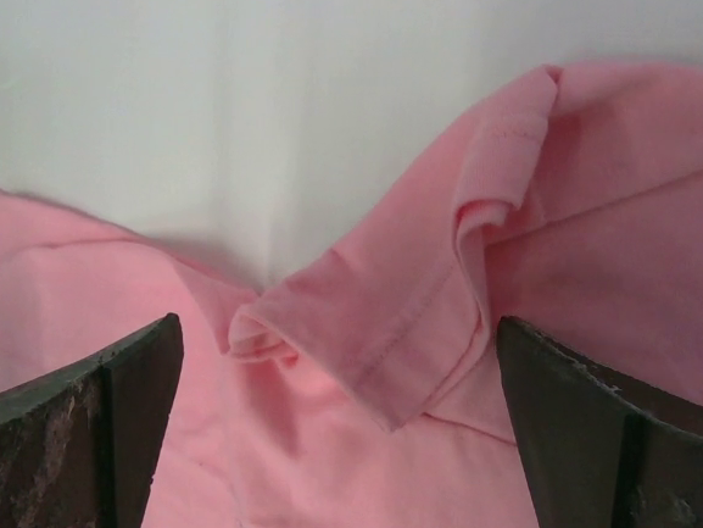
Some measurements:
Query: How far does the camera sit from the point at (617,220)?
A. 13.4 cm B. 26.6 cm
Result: A. 13.4 cm
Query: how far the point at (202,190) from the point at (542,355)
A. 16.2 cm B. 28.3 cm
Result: A. 16.2 cm
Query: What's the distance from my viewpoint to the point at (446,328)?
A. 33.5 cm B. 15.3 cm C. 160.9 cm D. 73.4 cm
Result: B. 15.3 cm
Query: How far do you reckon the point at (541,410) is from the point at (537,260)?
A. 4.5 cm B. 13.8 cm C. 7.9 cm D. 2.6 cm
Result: A. 4.5 cm
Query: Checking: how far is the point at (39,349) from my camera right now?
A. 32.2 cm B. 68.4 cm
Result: A. 32.2 cm
